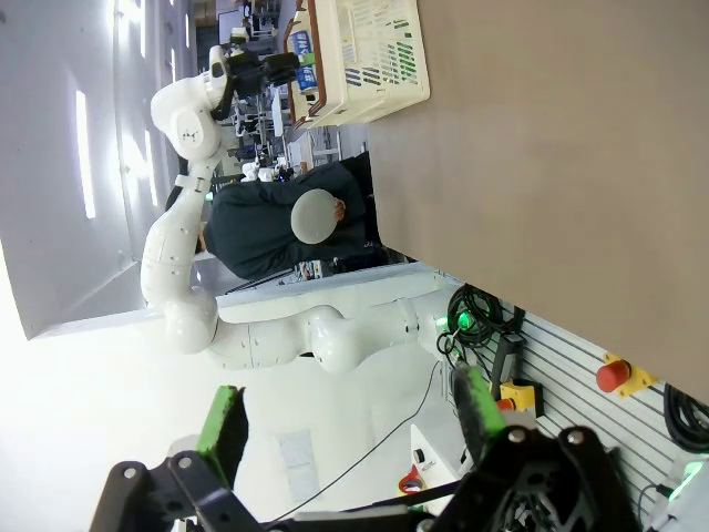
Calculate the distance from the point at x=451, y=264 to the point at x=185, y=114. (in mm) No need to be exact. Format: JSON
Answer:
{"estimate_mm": 591}
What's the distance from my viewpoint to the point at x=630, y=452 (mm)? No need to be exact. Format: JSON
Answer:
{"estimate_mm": 477}
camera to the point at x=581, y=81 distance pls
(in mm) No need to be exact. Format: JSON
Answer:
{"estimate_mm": 349}
